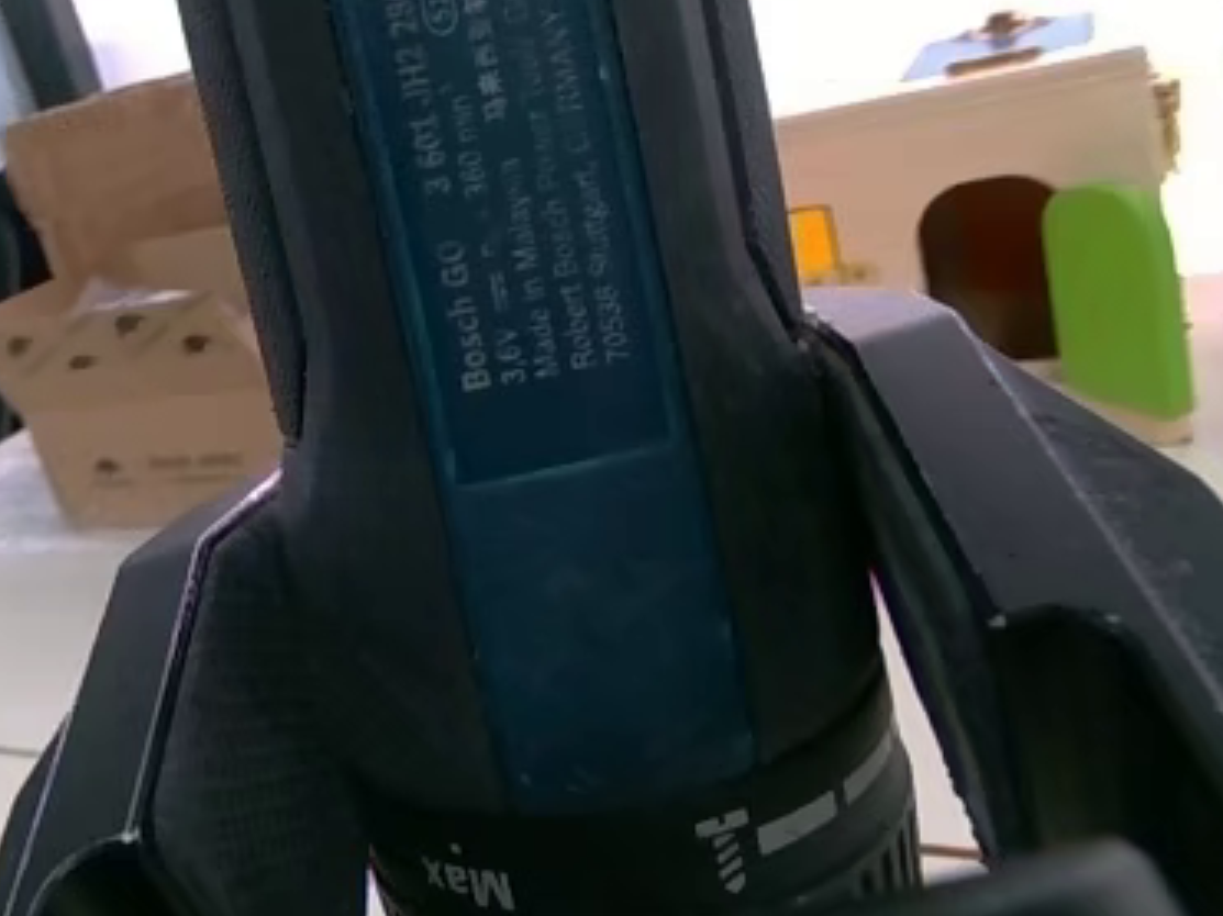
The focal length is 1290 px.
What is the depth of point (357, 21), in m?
0.068
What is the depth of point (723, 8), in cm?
7.1
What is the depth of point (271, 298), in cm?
7.5
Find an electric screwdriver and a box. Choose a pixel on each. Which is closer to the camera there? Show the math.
Electric screwdriver: pixel (578, 551), depth ~ 7.2 cm
Box: pixel (123, 360), depth ~ 53.8 cm
Comparison: 7.2 < 53.8
Answer: electric screwdriver
